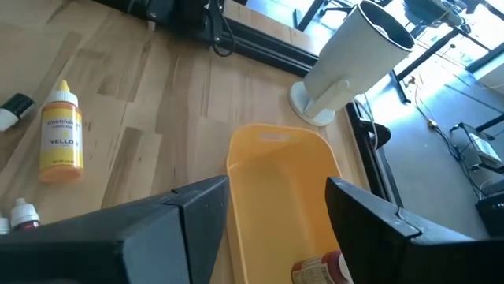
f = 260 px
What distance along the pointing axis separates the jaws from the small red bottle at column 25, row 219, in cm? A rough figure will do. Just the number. 8
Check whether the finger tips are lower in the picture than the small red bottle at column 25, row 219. no
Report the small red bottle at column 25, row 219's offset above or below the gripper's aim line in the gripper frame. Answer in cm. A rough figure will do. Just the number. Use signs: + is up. -8
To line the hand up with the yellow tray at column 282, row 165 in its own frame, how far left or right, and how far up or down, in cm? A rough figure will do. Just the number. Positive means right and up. (3, -11)
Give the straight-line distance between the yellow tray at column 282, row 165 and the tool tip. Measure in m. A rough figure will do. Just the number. 0.27
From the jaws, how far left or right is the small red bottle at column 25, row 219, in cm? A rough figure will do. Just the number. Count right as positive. -21
